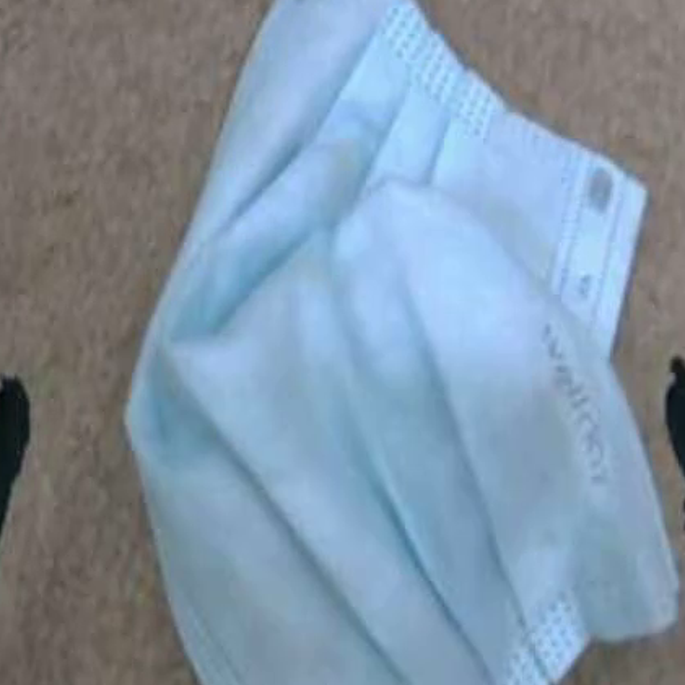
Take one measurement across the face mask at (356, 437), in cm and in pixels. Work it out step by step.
Physical span ~ 9.1 cm
Endpoints: (136, 456), (631, 414)
Span in the image = sqrt((631 - 136)**2 + (456 - 414)**2) = 497 px
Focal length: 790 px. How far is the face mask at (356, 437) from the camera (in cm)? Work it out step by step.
Depth = focal length * physical span / span in the image = 790 * 9.1 / 497 = 14.5 cm
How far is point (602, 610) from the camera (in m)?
0.140
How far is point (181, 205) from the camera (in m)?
0.158
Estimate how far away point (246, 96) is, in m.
0.156
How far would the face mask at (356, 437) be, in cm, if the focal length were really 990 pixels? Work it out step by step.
Depth = focal length * physical span / span in the image = 990 * 9.1 / 497 = 18.1 cm
